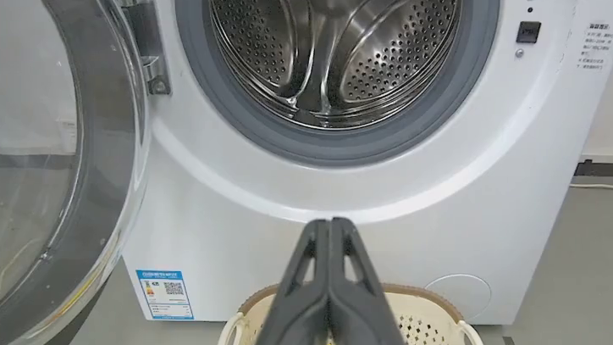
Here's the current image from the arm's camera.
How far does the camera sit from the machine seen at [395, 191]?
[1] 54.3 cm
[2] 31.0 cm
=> [1] 54.3 cm
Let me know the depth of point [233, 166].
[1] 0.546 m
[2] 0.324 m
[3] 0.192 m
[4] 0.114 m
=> [1] 0.546 m
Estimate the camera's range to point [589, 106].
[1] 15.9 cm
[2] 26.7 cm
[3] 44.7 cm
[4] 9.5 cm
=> [3] 44.7 cm
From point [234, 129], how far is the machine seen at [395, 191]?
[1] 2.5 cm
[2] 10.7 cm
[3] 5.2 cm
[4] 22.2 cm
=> [4] 22.2 cm
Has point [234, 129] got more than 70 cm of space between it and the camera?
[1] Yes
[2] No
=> [2] No
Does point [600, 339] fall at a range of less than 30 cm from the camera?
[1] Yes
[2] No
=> [2] No
